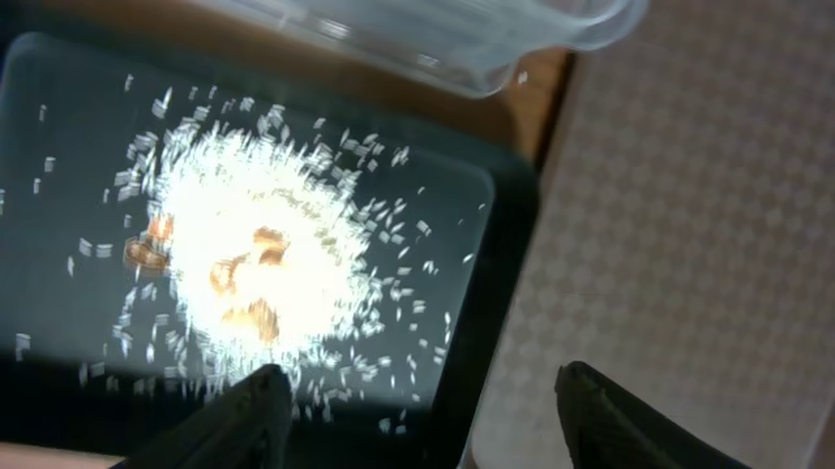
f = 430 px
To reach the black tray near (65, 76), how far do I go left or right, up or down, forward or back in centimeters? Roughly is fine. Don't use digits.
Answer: left: seventeen centimetres / up: five centimetres / forward: fourteen centimetres
